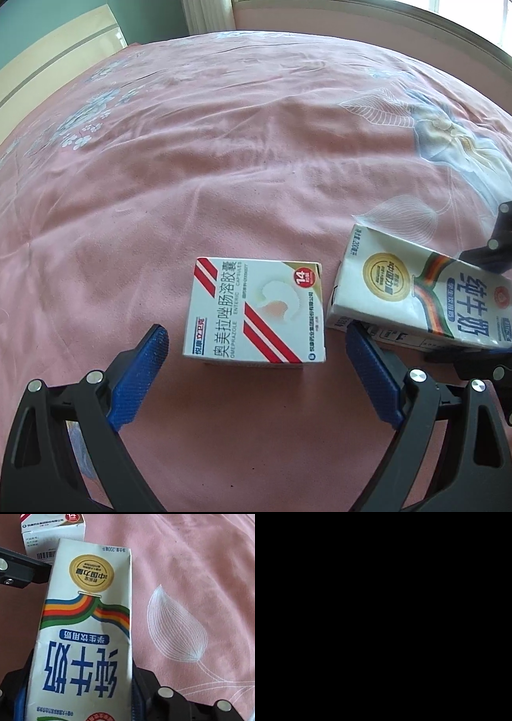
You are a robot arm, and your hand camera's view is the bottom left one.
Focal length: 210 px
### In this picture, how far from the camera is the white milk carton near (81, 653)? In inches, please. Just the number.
3.7

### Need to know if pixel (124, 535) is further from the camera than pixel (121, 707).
yes

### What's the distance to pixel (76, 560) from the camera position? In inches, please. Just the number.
4.5

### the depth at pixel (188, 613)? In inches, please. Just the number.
6.2

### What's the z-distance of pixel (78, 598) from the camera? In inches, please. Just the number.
4.1

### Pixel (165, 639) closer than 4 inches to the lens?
no

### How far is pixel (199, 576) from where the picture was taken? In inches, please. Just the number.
7.1

